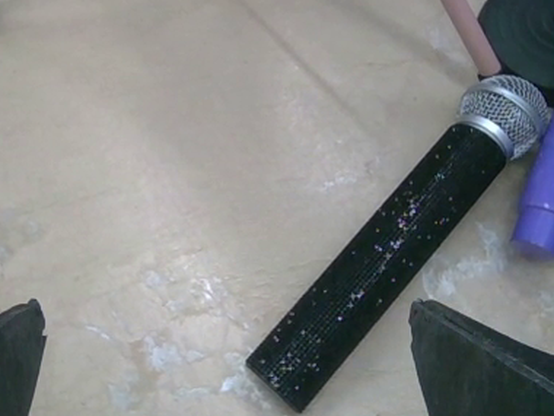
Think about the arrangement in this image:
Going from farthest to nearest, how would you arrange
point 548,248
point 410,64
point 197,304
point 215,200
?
point 410,64
point 215,200
point 197,304
point 548,248

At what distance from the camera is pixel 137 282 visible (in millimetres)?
381

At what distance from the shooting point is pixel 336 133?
0.418 meters

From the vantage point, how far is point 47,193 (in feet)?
1.345

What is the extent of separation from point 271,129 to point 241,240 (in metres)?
0.081

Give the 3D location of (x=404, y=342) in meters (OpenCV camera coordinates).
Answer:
(0.070, 0.073, 0.360)

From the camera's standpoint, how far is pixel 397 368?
0.354 m

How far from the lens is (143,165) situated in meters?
0.415

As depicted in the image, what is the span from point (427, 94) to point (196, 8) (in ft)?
0.606

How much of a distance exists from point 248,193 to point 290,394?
0.435ft

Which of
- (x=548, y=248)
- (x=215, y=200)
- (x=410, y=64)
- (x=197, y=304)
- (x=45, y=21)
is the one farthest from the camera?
(x=45, y=21)

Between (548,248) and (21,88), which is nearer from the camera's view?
(548,248)

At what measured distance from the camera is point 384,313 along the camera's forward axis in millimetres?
367

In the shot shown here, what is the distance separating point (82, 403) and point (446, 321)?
0.281m

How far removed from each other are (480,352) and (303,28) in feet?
1.250

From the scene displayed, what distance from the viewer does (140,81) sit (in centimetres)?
44.5

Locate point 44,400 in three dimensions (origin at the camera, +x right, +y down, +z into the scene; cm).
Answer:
(-13.2, 10.8, 35.5)

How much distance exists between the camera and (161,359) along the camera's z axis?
361 mm

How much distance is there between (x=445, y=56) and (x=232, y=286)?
0.218m

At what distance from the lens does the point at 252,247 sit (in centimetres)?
38.8

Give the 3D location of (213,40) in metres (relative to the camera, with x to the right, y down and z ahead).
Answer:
(-0.047, -0.123, 0.457)

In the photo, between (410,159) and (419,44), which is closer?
(410,159)

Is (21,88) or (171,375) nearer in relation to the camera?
(171,375)
